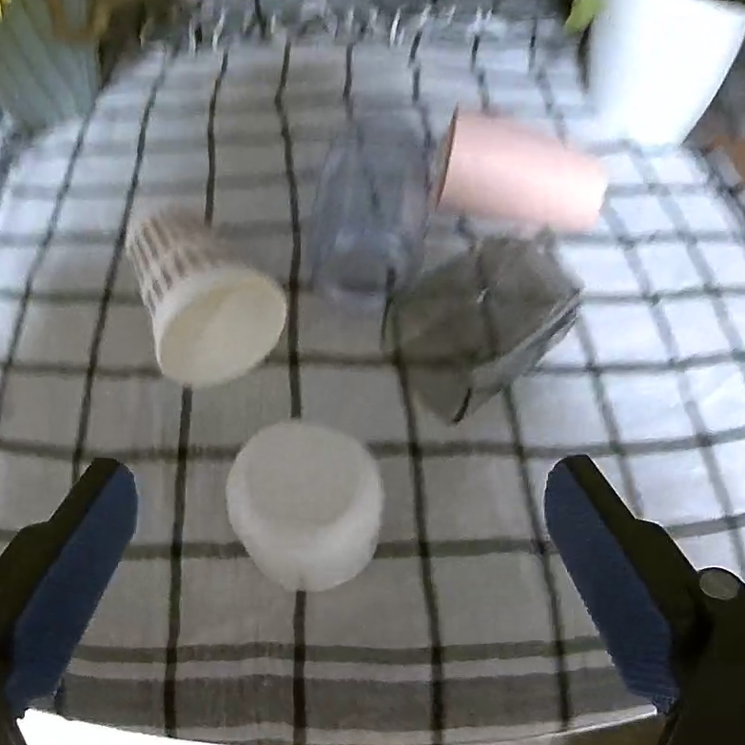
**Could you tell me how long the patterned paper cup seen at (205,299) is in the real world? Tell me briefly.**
Best guess, 0.103 meters.

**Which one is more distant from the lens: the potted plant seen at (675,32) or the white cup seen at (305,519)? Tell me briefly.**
My answer is the potted plant.

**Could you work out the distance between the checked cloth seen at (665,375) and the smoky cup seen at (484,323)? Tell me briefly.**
About 0.120 meters, straight-line.

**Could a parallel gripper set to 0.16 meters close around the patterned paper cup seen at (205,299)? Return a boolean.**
True

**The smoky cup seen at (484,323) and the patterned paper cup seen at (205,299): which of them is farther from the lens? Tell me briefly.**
Farther: the smoky cup

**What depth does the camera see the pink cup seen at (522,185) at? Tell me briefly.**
Depth: 0.350 meters.

